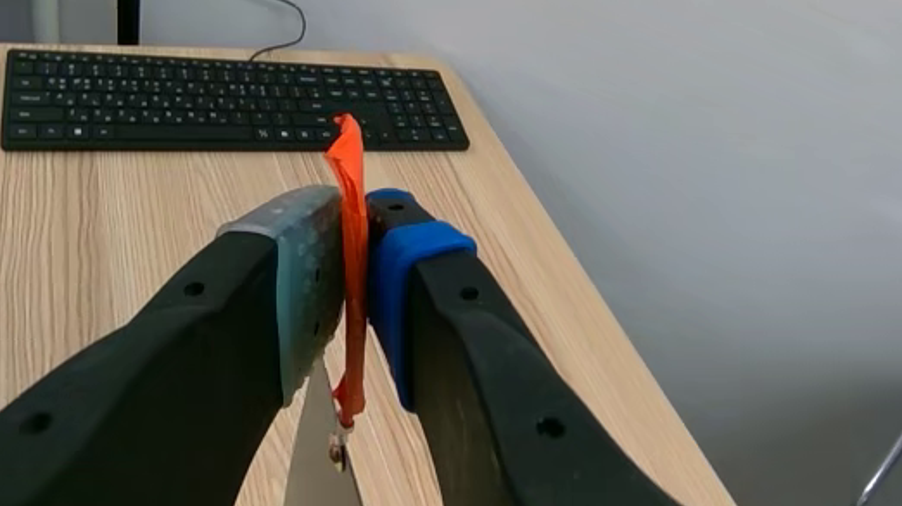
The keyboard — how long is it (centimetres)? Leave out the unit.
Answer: 40.6
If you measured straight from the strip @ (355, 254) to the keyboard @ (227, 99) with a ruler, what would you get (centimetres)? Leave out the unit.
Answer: 52.4
